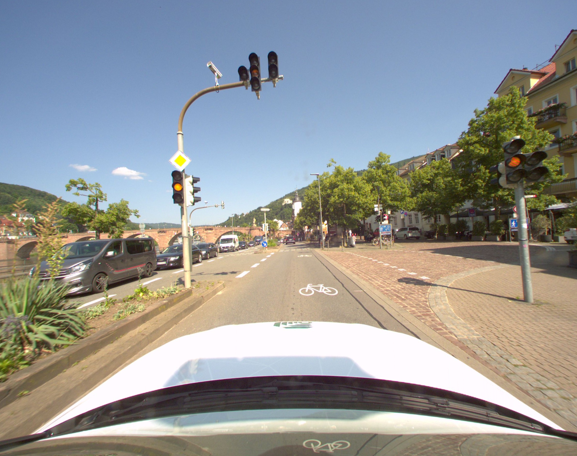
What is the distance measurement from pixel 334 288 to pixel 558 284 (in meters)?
5.57

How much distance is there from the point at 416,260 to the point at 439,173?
21.5 metres

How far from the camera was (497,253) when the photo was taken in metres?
11.9

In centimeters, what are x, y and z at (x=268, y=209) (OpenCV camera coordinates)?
(-221, -206, 2670)

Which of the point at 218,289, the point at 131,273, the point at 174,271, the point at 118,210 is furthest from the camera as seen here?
the point at 118,210

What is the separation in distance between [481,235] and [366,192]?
434 inches

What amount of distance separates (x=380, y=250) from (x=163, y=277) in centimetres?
1482

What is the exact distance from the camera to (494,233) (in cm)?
2041

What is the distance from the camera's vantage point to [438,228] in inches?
1108

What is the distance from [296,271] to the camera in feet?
30.8

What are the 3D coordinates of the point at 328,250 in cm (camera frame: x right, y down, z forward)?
(353, 193, 2074)

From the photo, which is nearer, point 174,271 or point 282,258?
point 174,271

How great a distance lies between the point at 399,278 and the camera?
7184 millimetres

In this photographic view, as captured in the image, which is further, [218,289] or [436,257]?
[436,257]

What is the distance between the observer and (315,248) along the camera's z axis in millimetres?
25575

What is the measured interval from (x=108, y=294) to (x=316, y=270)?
6900 mm

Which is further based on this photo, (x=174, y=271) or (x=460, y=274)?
(x=174, y=271)

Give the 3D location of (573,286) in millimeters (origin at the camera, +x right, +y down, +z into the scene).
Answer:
(6940, 1396, 5673)

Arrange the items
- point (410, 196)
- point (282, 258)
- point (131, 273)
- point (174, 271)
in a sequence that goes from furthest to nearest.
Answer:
point (410, 196) > point (282, 258) > point (174, 271) > point (131, 273)

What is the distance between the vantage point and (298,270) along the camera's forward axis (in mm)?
10154

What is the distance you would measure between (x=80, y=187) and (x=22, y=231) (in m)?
17.0

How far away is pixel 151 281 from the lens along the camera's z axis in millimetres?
10033

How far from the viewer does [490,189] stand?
1855cm
